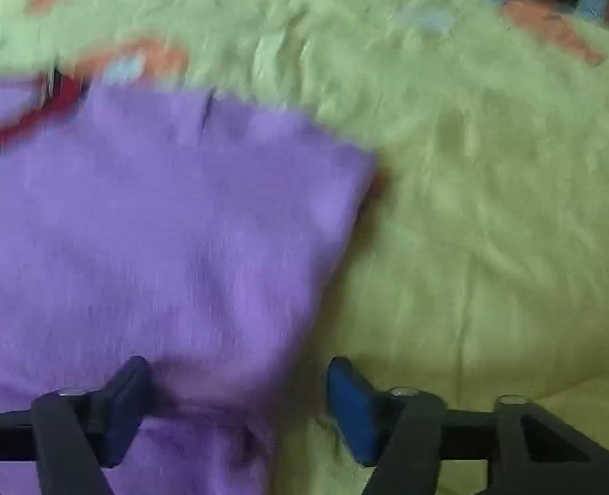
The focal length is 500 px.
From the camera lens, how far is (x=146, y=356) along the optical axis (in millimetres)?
160

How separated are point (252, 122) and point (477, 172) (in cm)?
12.0

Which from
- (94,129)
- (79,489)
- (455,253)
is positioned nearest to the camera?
(79,489)

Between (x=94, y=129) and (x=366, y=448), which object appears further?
(x=94, y=129)

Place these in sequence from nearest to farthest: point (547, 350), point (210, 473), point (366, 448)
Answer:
point (366, 448), point (210, 473), point (547, 350)

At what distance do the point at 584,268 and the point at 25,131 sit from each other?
310 mm

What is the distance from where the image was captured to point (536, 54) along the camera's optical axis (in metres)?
0.38

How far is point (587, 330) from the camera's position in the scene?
176mm

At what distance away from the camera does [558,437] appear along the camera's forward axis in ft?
0.25

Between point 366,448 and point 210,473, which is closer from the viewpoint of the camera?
point 366,448

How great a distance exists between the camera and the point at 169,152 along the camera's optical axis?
24.1cm

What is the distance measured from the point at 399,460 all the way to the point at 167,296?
0.410ft

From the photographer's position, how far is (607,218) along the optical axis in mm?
227

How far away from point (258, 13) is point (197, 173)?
0.26 meters

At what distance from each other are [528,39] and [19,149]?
431mm

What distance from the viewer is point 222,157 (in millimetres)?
233

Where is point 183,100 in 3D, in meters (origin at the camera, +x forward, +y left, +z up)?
(0.278, 0.069, 0.086)

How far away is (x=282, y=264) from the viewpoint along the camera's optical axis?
0.615 ft

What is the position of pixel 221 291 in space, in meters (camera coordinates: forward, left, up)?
(0.180, 0.030, -0.016)

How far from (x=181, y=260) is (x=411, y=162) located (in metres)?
0.13

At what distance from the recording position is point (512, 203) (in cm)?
22.9

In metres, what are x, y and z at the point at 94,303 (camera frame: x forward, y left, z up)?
(0.176, 0.078, -0.021)

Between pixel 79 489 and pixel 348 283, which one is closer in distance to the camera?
pixel 79 489
